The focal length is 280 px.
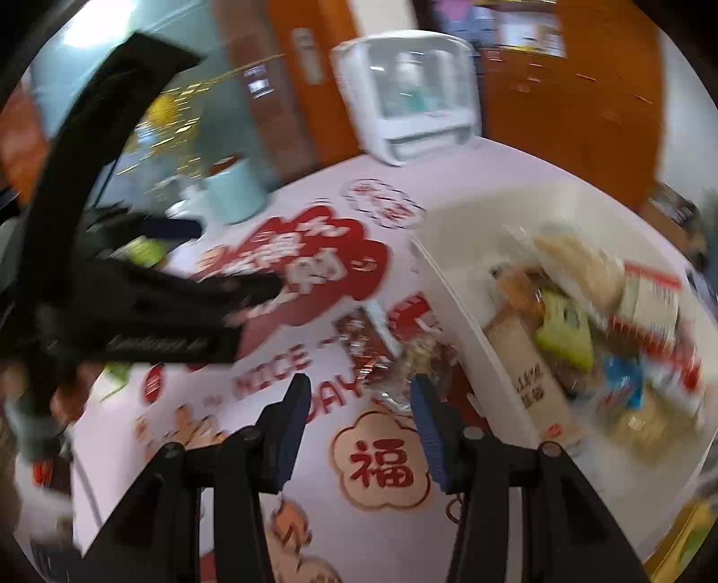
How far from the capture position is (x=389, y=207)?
0.425 m

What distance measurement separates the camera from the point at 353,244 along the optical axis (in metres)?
0.382

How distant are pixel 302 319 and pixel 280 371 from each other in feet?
0.228

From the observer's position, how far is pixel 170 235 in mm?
158

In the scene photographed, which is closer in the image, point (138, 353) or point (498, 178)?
point (138, 353)

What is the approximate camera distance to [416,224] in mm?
380

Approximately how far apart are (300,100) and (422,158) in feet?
1.050

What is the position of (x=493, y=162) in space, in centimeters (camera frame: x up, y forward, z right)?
(31.0, 47.2, 28.3)

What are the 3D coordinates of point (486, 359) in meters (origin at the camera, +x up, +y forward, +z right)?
(-0.029, 0.146, 0.074)

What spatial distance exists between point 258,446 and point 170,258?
2.133ft

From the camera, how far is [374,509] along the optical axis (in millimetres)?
172

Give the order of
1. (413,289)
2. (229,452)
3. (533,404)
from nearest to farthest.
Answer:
1. (229,452)
2. (533,404)
3. (413,289)

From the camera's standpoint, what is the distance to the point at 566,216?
26.9cm

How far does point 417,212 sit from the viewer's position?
15.76 inches

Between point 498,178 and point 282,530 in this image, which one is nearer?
point 282,530

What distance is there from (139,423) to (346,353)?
1.034 ft

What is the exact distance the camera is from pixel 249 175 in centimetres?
48.1
